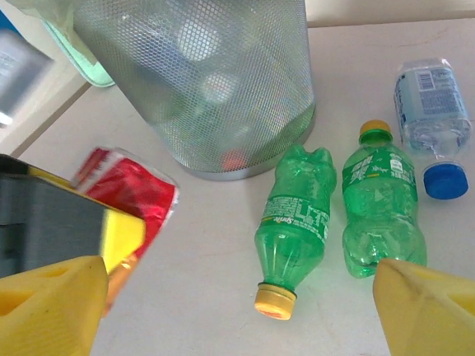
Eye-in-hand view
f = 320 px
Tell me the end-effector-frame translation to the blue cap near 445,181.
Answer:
0.177 m right, 0.070 m down and 0.170 m forward.
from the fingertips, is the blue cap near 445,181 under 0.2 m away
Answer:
No.
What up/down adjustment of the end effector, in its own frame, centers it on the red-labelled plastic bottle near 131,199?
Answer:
0.035 m down.
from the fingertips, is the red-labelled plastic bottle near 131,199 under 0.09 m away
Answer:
No.
